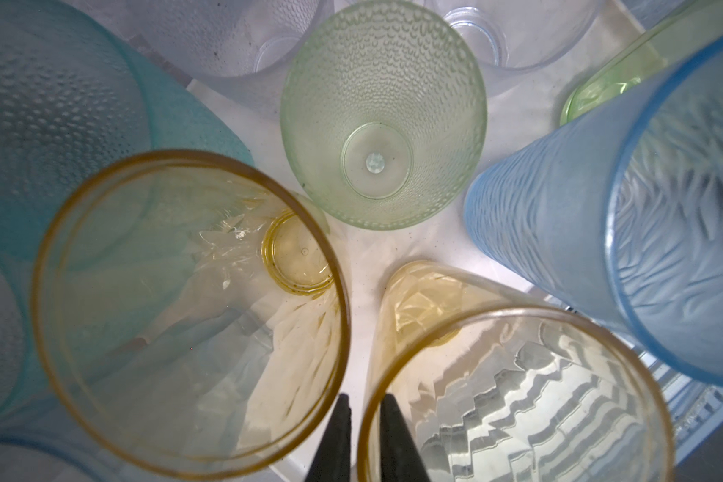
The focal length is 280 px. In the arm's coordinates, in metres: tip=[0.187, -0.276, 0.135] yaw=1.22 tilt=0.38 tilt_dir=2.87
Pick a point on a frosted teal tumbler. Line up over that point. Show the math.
Frosted teal tumbler: at (577, 231)
Spot straight below the gripper: (367, 305)
Offset right in the picture ≈ 0.058 m
Offset up in the picture ≈ 0.056 m
Picture right, in the arm's axes = (cos(yaw), sin(yaw)) = (cos(1.22), sin(1.22)) = (0.344, 0.939)
Picture up, in the arm's axes = (-sin(yaw), cos(yaw)) = (-0.939, 0.344)
Move = offset right * picture right + offset up * picture up = 0.058 * (0.344, 0.939) + 0.056 * (-0.939, 0.344) = (-0.033, 0.074) m
New position = tip + move = (0.187, -0.276) + (-0.033, 0.074) = (0.154, -0.202) m
Length of the move = sqrt((-0.033)^2 + 0.074^2) = 0.081 m
Already lined up (within 0.02 m)? 0.081 >= 0.02, so no
